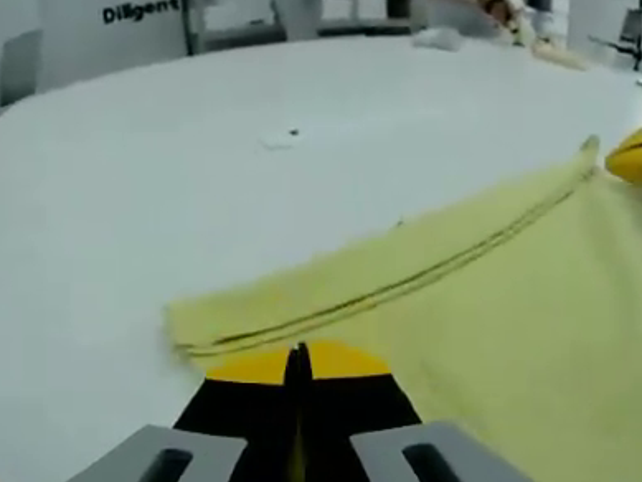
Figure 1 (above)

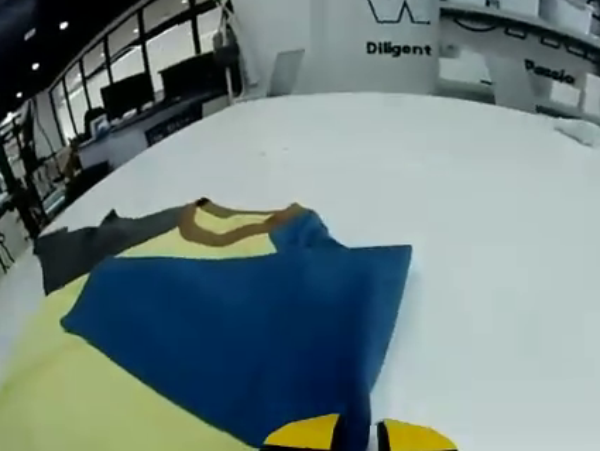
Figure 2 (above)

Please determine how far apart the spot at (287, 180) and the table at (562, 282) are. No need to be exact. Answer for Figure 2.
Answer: 12 inches
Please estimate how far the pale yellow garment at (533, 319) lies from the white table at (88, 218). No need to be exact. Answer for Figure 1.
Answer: 11 inches
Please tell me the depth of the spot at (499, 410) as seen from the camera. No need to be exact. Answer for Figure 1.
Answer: 4 inches
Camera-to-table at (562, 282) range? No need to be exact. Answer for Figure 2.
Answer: 6 inches
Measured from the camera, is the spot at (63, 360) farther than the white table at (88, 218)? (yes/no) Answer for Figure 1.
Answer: no
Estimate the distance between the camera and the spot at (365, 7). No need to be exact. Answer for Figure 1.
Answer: 75 inches
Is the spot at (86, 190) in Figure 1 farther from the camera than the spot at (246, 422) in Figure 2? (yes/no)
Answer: yes
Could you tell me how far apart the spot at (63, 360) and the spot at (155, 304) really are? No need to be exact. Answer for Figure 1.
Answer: 2 inches
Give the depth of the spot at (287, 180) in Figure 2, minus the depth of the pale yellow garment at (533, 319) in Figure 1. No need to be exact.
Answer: 8 inches
